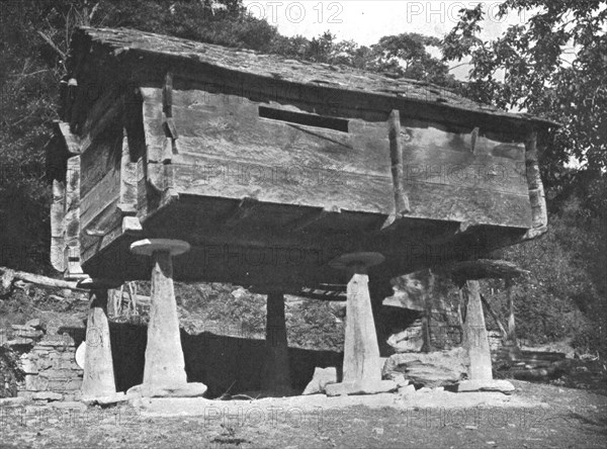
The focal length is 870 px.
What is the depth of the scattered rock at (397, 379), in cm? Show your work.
Opposite edges: (387, 372), (408, 384)
Actual size ≈ 35.9 cm
Size in the image = √((408 - 387)² + (384 - 372)²) = 24 px
Depth = focal length × actual size / size in the image = 870 × 35.9 / 24 = 1301.4 cm
